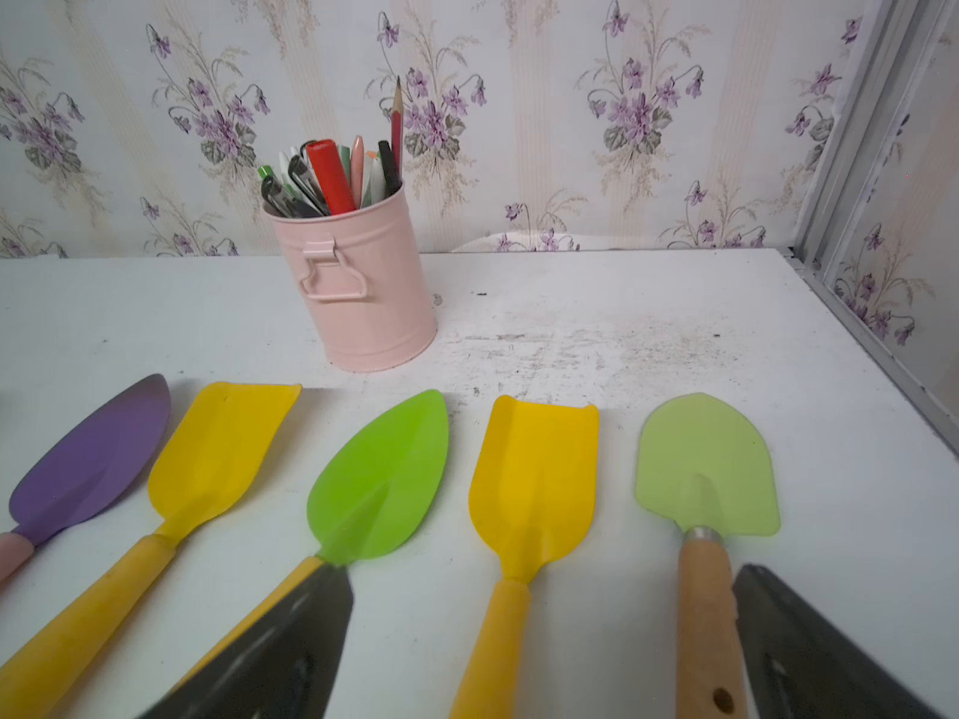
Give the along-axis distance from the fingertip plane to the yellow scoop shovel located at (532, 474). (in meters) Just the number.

0.115

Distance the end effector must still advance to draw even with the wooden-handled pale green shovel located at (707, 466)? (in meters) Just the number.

0.129

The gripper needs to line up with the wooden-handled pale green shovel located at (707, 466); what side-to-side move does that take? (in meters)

right: 0.107

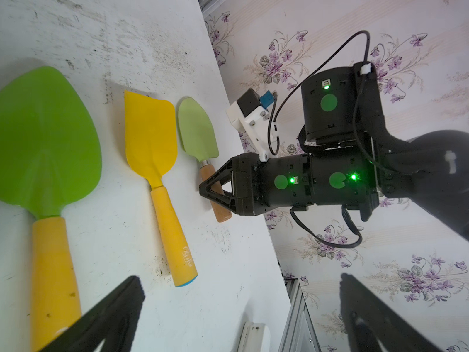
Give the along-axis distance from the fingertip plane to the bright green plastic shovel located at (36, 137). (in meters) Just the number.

0.082

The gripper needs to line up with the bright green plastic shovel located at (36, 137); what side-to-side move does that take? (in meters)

left: 0.158

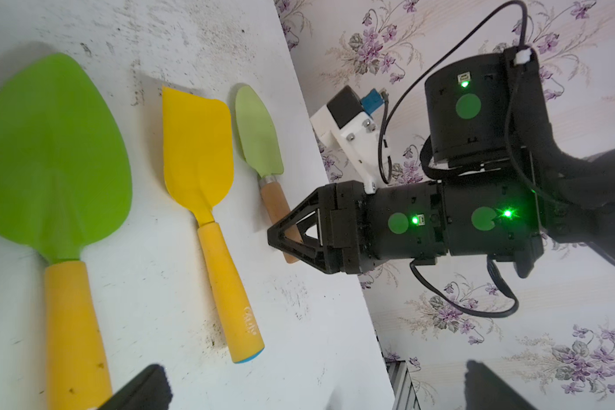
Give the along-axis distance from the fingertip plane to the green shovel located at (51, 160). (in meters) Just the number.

0.095

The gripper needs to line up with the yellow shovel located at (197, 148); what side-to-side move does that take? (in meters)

left: 0.102

